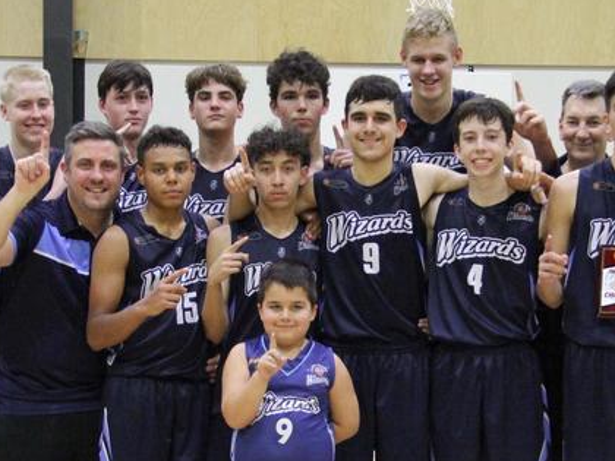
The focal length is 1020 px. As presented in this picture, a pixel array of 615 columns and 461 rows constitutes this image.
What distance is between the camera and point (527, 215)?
3878 mm

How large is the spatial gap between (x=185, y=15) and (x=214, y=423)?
5.34 m

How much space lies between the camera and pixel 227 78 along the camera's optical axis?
15.0ft

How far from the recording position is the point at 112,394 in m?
3.77

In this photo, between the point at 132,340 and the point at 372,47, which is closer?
the point at 132,340

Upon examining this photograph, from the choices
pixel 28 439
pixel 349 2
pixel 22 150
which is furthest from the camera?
pixel 349 2

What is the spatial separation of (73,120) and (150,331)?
5.07 meters

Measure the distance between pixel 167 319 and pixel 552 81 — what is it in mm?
5426

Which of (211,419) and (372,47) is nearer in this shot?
(211,419)

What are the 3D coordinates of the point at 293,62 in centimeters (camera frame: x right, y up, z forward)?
(-6, 74, 449)

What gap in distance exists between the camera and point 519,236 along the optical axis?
3.85 meters

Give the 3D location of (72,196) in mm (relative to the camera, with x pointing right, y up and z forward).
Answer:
(-884, 127, 3884)

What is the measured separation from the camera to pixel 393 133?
3.96 m

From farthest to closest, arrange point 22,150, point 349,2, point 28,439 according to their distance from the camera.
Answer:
point 349,2
point 22,150
point 28,439

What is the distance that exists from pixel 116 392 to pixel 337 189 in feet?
3.69

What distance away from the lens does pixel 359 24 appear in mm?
8430

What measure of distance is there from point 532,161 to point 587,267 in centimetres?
44

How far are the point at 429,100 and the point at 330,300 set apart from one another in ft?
3.40

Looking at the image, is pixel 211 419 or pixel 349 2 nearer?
pixel 211 419

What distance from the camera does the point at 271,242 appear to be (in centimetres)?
389

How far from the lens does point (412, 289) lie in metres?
3.90

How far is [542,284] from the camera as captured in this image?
375cm

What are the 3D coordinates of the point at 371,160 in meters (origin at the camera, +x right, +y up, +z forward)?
(0.25, 0.27, 3.94)
